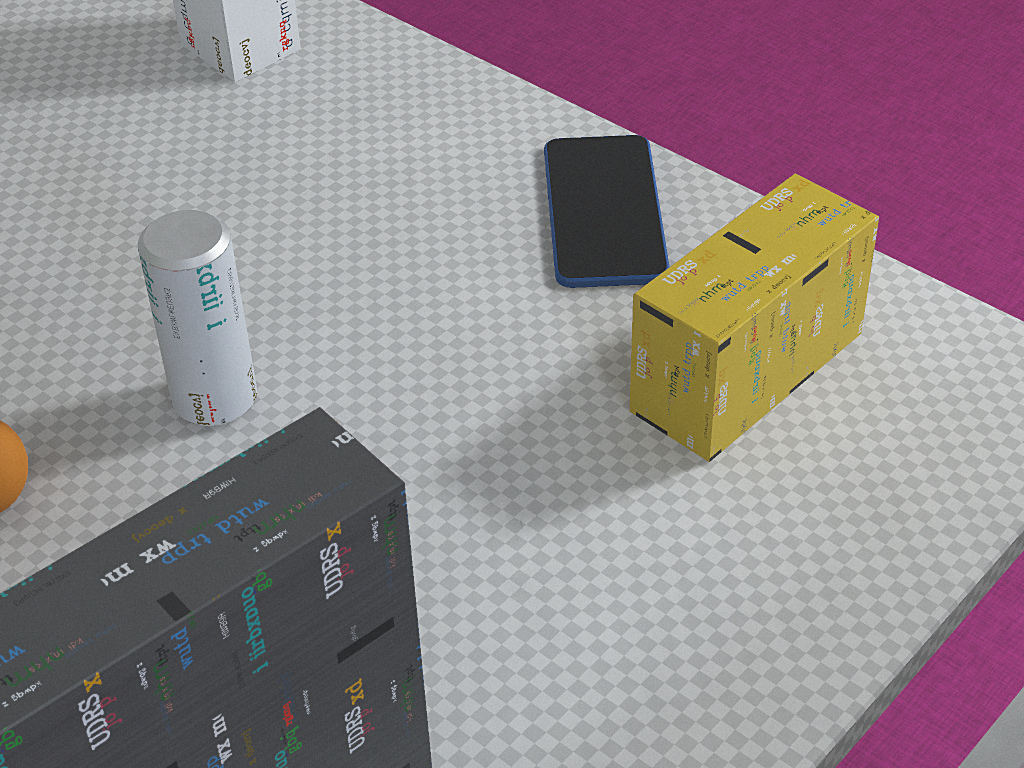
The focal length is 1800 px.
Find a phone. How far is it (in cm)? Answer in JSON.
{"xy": [604, 211], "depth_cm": 123.7}
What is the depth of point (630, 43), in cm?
307.1
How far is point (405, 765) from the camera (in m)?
0.806
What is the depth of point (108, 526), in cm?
105.2
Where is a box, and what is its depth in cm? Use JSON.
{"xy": [750, 315], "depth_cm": 102.5}
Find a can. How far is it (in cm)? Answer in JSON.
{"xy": [198, 316], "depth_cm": 104.1}
